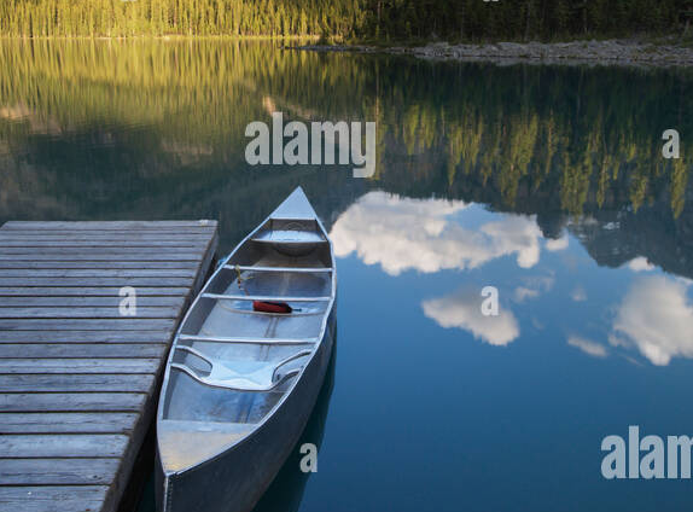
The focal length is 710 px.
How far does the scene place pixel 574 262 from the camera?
62.6ft

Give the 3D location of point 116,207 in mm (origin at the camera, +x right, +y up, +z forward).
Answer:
(-7865, 1707, 23855)

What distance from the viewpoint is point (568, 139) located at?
34.6m

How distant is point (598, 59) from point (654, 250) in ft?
211

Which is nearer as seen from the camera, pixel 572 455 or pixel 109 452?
pixel 109 452

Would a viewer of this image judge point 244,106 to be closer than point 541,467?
No

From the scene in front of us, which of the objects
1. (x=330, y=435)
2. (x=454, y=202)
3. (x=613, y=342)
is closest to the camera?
(x=330, y=435)

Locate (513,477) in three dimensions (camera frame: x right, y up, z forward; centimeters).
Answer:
(229, -303, 1031)

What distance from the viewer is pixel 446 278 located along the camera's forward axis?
59.0 feet

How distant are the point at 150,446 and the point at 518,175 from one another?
69.4ft

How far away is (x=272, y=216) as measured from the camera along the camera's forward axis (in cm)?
1582

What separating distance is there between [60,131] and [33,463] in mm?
32944

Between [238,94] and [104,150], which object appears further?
[238,94]

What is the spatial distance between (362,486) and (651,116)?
36.9 meters

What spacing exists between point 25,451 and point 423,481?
5.20 m

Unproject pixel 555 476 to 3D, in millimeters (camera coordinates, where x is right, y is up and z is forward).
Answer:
(2880, -3022, 10365)

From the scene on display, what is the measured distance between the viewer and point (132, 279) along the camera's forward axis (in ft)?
47.2

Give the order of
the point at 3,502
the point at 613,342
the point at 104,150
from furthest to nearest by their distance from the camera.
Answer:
the point at 104,150, the point at 613,342, the point at 3,502

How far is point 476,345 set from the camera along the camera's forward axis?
1443cm

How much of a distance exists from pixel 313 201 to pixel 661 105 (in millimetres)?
29572

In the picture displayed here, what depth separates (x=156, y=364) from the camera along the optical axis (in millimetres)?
10544

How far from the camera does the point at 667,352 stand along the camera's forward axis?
14.2 meters

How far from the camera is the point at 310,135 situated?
119 ft
